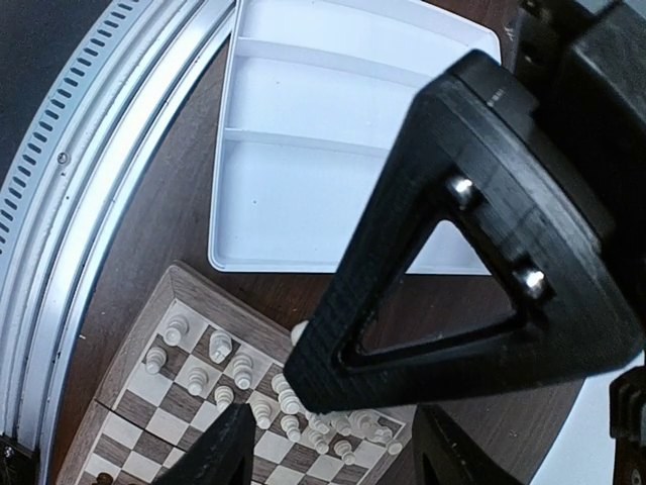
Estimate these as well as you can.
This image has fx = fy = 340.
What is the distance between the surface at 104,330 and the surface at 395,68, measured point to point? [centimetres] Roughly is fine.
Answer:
around 36 cm
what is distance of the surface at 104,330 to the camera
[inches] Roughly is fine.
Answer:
around 10 in
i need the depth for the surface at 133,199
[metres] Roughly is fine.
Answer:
around 0.25 m
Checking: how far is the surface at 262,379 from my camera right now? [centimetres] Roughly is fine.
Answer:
around 26 cm
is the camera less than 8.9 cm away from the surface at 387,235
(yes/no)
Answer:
yes
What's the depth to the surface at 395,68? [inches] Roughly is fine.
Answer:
around 12 in
